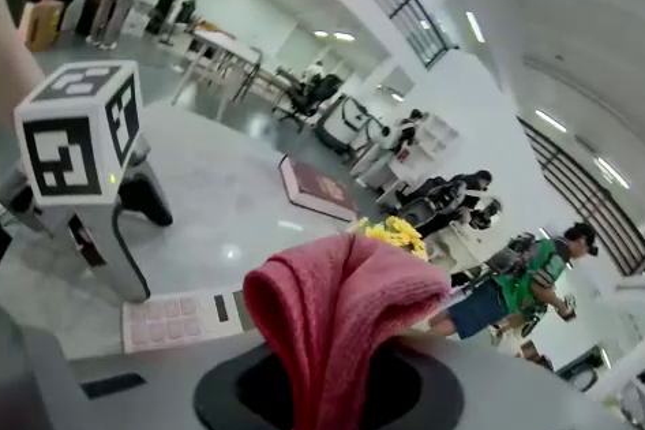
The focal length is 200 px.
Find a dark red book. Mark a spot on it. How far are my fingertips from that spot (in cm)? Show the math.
Where the fingertips would meet: pixel (323, 314), depth ≈ 10.7 cm
Dark red book: pixel (311, 189), depth ≈ 48.8 cm
Ahead = object depth - fingertip depth = 48.8 - 10.7 = 38.1 cm
Right of the fingertips ≈ -5.2 cm
Down from the fingertips ≈ -12.3 cm
Distance = sqrt(ahead^2 + right^2 + down^2) = sqrt(38.1^2 + (-5.2)^2 + (-12.3)^2) = 40.4 cm
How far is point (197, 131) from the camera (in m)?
0.40
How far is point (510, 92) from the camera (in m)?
4.32
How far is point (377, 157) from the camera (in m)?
3.73
